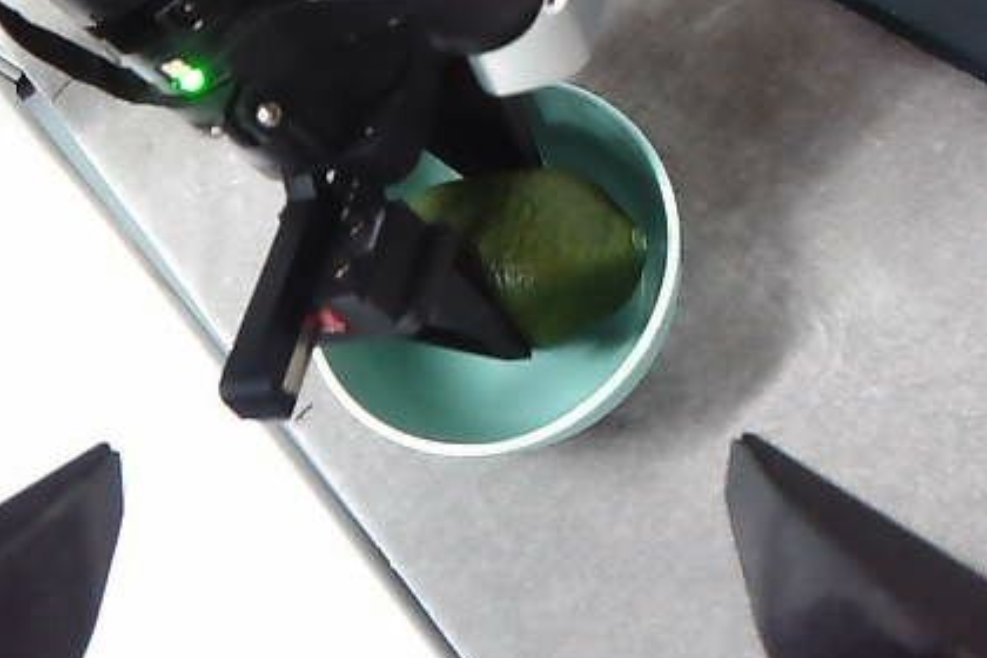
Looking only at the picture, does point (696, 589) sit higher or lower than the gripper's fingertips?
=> lower
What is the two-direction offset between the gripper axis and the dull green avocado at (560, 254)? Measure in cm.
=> 4 centimetres right; 5 centimetres down
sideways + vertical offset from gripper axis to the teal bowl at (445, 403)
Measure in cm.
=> 1 centimetre right; 11 centimetres down
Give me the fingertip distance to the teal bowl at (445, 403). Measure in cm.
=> 22 centimetres
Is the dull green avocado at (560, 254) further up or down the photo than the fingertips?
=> up
